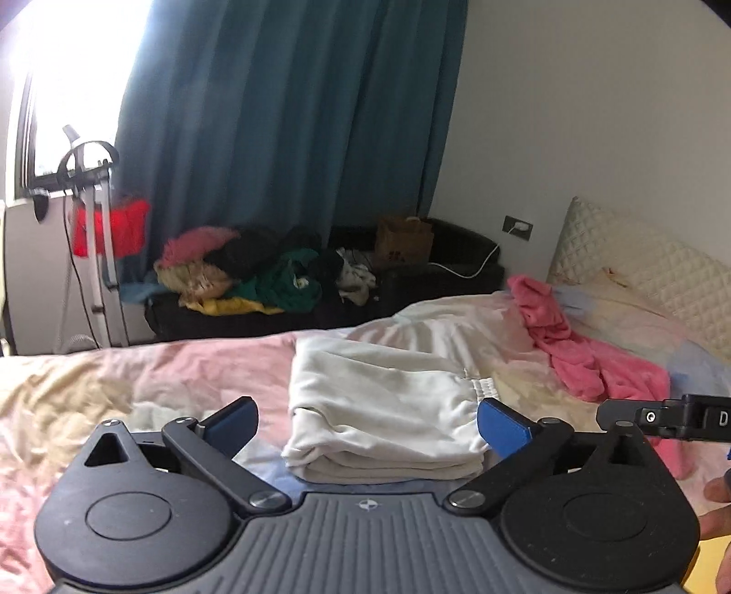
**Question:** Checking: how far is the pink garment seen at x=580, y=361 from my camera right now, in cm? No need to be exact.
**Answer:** 75 cm

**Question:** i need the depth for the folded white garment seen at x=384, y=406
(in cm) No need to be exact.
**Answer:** 55 cm

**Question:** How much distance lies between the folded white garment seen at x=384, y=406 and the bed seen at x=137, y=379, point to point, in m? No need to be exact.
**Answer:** 0.47 m

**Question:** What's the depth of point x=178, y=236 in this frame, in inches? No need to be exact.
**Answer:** 57 in

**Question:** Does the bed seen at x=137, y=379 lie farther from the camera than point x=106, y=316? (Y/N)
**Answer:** N

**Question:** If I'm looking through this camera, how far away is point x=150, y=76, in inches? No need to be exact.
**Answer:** 39 in

